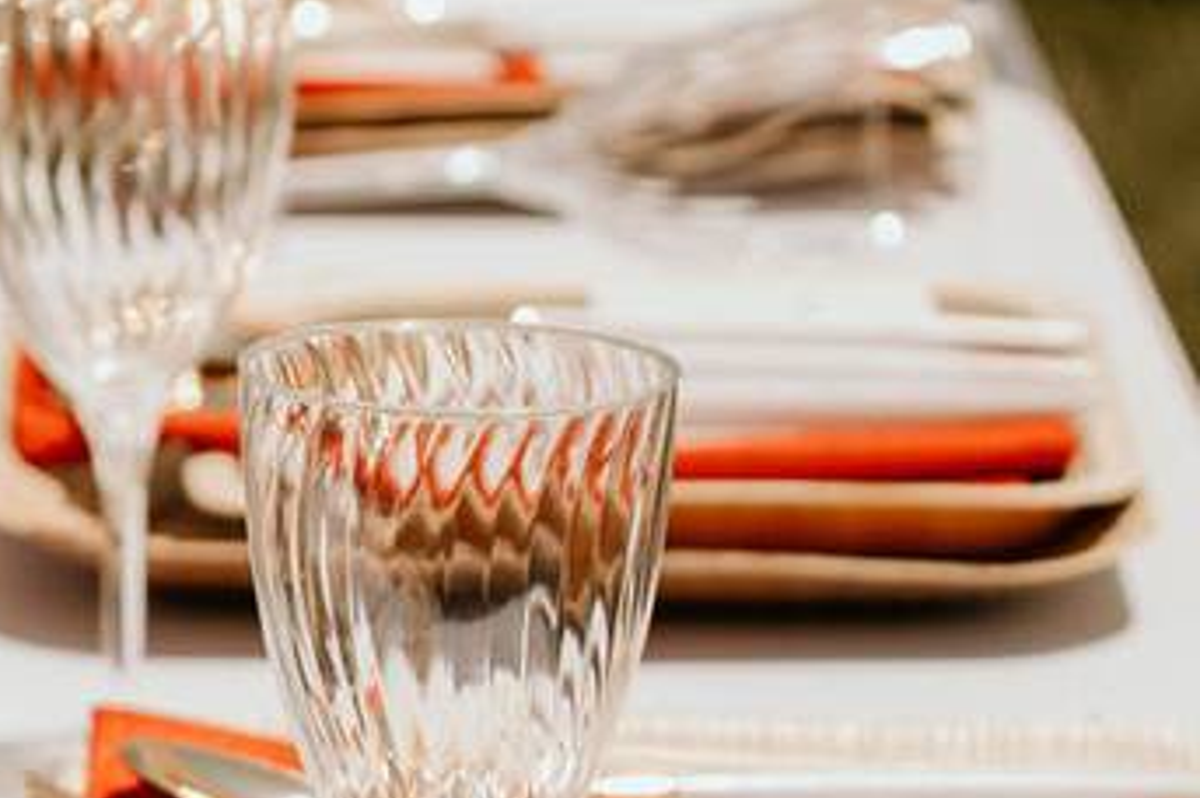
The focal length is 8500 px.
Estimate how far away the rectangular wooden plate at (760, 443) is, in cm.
192.2
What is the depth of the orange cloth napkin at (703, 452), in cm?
193.3
